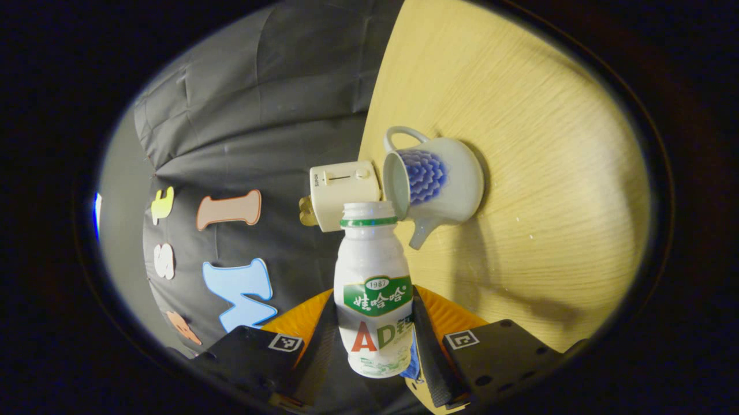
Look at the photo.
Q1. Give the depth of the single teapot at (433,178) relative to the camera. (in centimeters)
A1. about 12.8 centimeters

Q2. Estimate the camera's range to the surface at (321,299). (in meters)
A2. about 0.113 meters

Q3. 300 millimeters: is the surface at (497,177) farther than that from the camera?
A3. no

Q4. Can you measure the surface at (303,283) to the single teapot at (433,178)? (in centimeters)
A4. about 57.2 centimeters

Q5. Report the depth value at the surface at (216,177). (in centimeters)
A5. about 61.6 centimeters

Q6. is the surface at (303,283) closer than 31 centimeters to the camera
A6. no

